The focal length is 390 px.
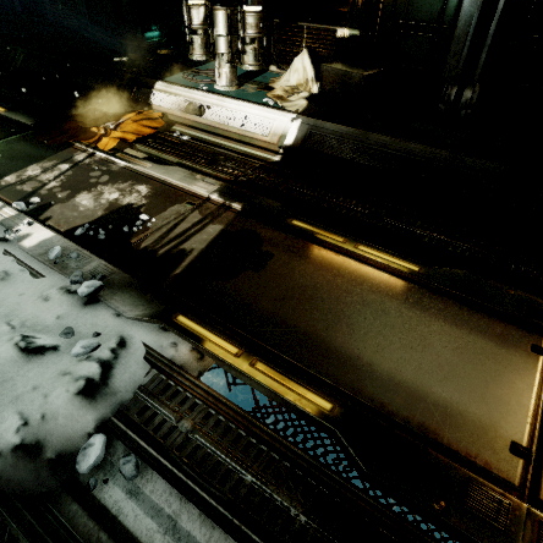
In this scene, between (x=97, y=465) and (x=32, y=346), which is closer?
(x=97, y=465)

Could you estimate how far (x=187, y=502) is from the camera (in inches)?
84.0

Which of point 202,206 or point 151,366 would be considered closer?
point 151,366

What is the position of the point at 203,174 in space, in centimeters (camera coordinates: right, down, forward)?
(-91, -130, 517)

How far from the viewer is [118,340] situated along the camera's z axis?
112 inches

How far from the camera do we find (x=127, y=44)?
900 cm

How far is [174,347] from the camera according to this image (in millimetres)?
2891

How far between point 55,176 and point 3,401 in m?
3.51

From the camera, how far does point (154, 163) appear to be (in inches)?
204

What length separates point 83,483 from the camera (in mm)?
2184

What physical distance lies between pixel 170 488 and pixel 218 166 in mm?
3994

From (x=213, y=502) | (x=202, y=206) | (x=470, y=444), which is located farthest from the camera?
(x=202, y=206)

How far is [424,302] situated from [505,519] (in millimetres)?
1644

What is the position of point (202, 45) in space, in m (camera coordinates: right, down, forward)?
(-1.13, -3.67, 6.28)

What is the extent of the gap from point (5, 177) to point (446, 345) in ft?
17.5

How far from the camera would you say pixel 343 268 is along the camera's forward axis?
145 inches

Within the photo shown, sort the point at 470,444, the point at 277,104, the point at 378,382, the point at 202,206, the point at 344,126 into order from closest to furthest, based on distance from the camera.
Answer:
the point at 470,444 → the point at 378,382 → the point at 202,206 → the point at 344,126 → the point at 277,104

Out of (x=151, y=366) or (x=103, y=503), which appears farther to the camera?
(x=151, y=366)

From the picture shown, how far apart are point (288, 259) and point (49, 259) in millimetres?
2225

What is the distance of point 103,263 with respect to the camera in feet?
11.7

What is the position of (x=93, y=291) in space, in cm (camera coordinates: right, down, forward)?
(-147, 16, 320)

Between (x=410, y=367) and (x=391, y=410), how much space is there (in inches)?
15.8

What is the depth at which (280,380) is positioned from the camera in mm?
2680
